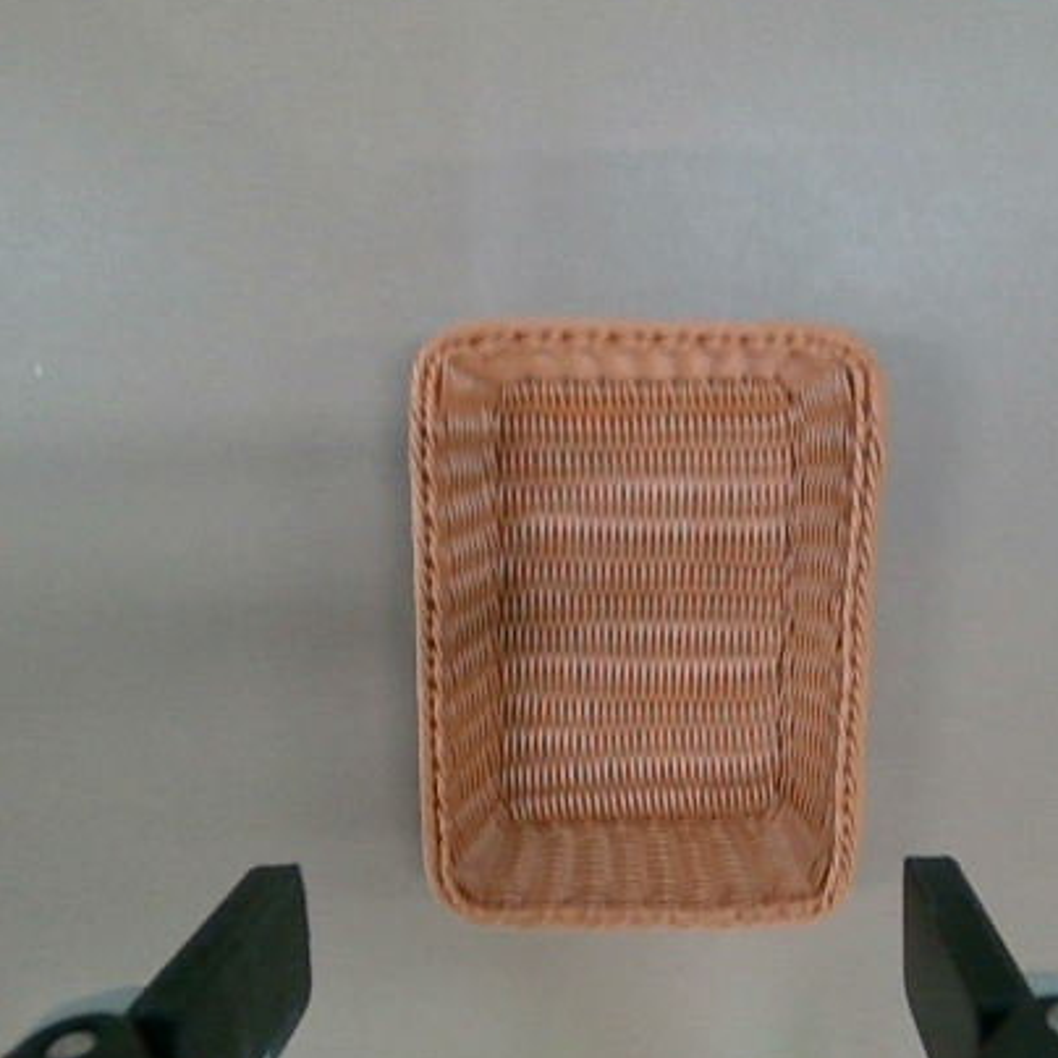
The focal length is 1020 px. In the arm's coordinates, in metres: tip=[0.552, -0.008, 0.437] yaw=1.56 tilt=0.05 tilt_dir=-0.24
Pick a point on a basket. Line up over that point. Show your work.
Basket: pixel (648, 493)
Where the gripper would land: (655, 491)
Offset right in the image ≈ -0.005 m
Offset up in the image ≈ -0.001 m
Image right, in the arm's axes = (cos(yaw), sin(yaw)) = (cos(1.56), sin(1.56)) = (0.011, 1.000)
Image up, in the arm's axes = (-sin(yaw), cos(yaw)) = (-1.000, 0.011)
Move = offset right * image right + offset up * image up = -0.005 * (0.011, 1.000) + (-0.001) * (-1.000, 0.011) = (0.001, -0.005) m
Goal = tip + move = (0.552, -0.008) + (0.001, -0.005) = (0.553, -0.013) m
Distance to move = sqrt(0.001^2 + (-0.005)^2) = 0.005 m
Lined up before the move (within 0.02 m)? 0.005 < 0.02, so yes
